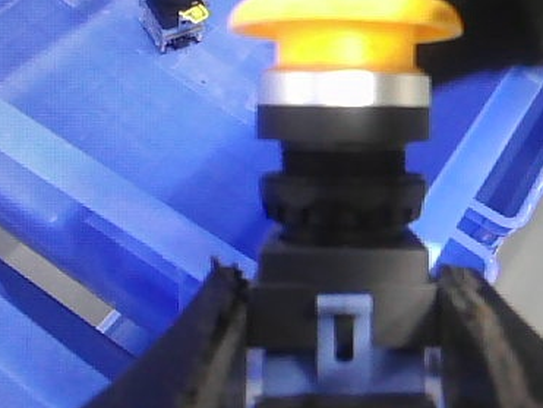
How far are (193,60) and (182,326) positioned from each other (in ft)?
1.257

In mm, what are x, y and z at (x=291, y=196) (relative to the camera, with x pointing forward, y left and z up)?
(118, -3, 1)

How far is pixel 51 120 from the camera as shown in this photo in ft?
1.430

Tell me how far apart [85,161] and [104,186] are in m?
0.012

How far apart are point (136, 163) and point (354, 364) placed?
1.088ft

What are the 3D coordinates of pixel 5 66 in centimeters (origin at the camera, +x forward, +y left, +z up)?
(44.9, 16.0, 8.4)

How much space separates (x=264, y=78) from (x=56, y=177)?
13.5 cm

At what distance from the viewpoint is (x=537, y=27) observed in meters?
0.141

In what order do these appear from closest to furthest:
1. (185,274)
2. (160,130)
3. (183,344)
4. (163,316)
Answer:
1. (183,344)
2. (185,274)
3. (163,316)
4. (160,130)

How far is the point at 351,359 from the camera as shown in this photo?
11.7 cm

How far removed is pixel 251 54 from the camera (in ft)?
1.569

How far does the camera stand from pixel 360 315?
0.114 metres

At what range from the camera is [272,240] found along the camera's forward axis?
12.3 cm

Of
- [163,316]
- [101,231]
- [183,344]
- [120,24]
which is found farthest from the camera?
[120,24]

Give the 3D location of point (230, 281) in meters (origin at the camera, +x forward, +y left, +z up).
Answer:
(0.121, 0.007, -0.013)

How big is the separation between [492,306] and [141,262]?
0.166m

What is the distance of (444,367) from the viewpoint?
0.376 feet

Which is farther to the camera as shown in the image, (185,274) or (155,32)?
(155,32)

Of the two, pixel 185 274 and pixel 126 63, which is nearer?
pixel 185 274

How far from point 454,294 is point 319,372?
0.025 metres

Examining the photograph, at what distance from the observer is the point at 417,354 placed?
11.7 centimetres

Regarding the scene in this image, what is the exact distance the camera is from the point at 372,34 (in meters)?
0.113

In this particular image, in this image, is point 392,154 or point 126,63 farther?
point 126,63
